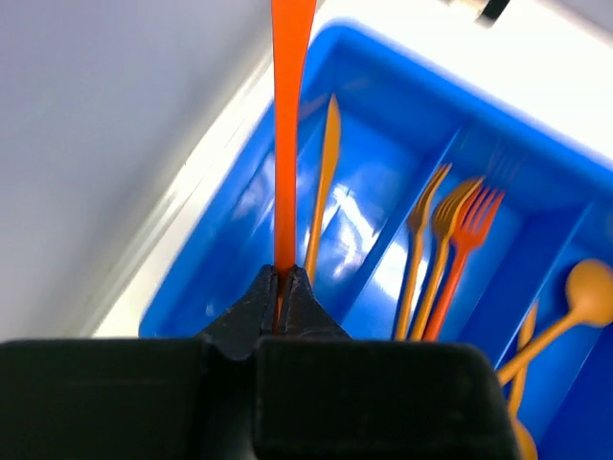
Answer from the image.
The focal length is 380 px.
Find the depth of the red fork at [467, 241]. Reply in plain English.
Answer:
Roughly 247 millimetres.
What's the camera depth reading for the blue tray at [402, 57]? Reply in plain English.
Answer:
191 millimetres.
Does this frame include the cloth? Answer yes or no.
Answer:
no
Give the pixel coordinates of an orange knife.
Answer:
[329, 172]
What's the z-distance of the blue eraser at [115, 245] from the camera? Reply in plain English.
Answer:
I don't see the blue eraser anywhere in the frame.
